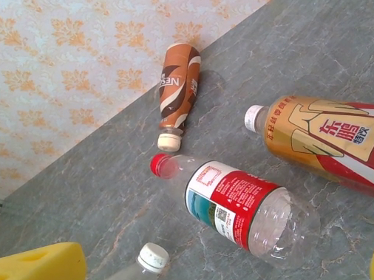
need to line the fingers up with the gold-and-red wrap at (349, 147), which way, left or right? right
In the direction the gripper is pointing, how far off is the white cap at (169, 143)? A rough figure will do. 30 centimetres
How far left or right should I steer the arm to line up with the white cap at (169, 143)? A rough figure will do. left by 8 centimetres
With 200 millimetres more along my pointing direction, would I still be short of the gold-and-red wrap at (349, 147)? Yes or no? no
